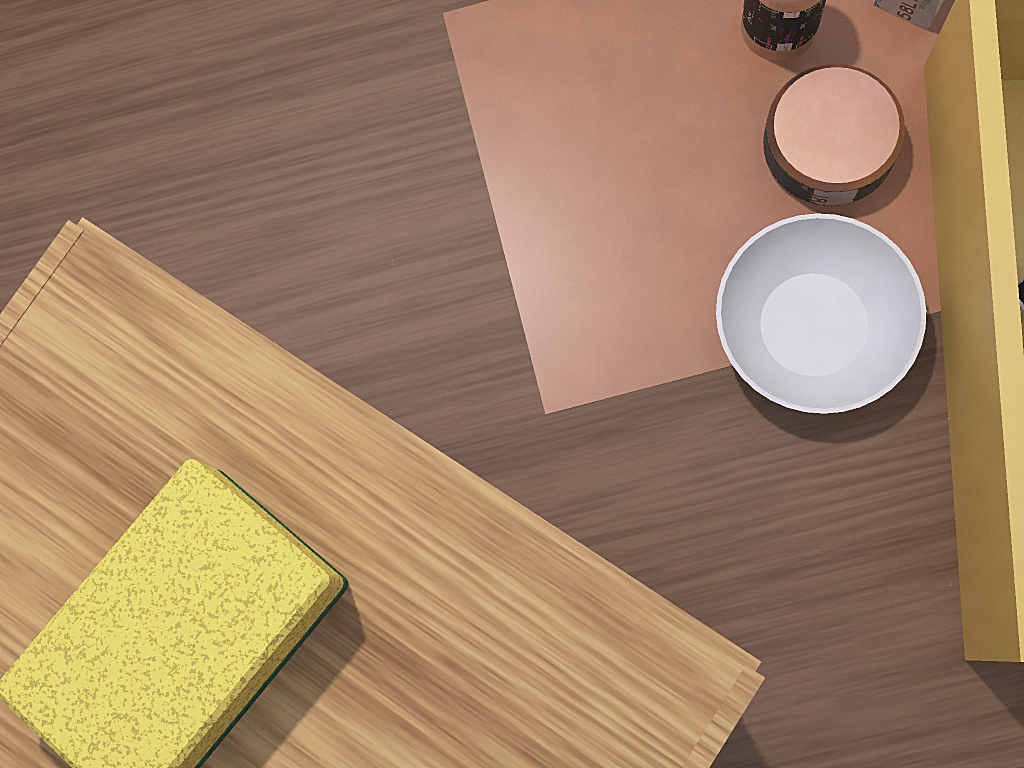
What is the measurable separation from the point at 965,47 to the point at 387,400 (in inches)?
16.08

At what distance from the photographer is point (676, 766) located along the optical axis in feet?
1.32

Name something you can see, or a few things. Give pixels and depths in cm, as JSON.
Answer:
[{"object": "bowl", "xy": [821, 313], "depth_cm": 82.5}]

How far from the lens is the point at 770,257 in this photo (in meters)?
0.82

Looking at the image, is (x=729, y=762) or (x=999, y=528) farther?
(x=729, y=762)

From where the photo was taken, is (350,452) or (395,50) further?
(395,50)

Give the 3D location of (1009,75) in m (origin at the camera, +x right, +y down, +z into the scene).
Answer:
(0.318, -0.197, 0.837)

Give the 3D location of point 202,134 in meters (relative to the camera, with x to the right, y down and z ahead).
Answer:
(-0.213, -0.171, 0.899)

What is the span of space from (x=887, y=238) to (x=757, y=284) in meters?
0.08

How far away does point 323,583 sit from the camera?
396mm

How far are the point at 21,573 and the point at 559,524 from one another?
1.417ft

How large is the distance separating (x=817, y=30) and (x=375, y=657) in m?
0.59

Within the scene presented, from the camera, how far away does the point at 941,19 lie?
0.86m

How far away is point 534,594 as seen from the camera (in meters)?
0.42

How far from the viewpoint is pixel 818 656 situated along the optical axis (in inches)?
31.05

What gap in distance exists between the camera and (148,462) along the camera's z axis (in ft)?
1.44

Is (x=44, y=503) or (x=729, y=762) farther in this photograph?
(x=729, y=762)

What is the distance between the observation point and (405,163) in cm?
87.9
